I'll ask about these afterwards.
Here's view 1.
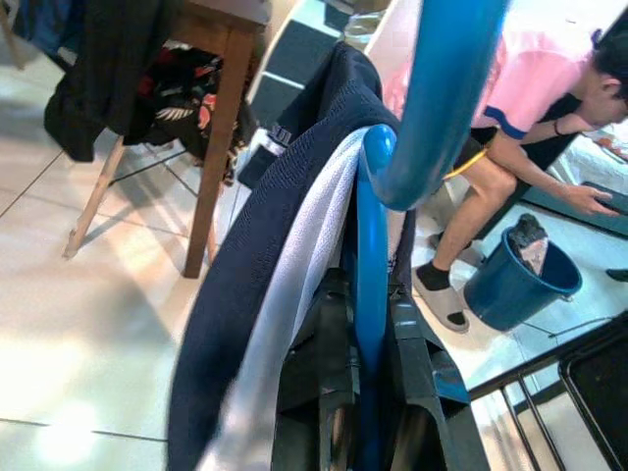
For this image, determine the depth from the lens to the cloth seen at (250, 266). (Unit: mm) 116 millimetres
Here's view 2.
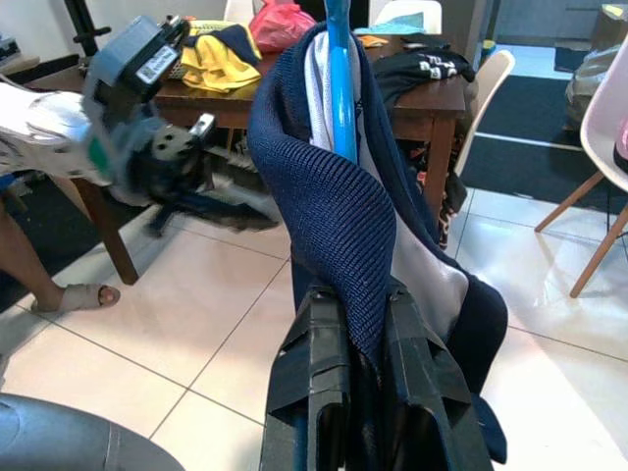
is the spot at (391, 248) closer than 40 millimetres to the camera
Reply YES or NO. NO
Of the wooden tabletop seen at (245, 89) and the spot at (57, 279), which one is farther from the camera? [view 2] the spot at (57, 279)
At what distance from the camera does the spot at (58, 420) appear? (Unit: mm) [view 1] 706 millimetres
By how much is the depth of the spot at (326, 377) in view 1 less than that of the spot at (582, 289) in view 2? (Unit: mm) 1044 millimetres
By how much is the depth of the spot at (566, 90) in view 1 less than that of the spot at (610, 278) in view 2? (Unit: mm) 191 millimetres
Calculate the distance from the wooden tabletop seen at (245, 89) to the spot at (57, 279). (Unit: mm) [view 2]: 972 millimetres
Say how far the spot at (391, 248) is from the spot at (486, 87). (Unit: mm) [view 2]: 889 millimetres
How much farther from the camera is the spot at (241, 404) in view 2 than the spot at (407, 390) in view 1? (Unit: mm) 892 millimetres
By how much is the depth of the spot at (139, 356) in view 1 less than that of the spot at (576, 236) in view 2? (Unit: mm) 455 millimetres
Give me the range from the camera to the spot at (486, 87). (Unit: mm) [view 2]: 842 millimetres
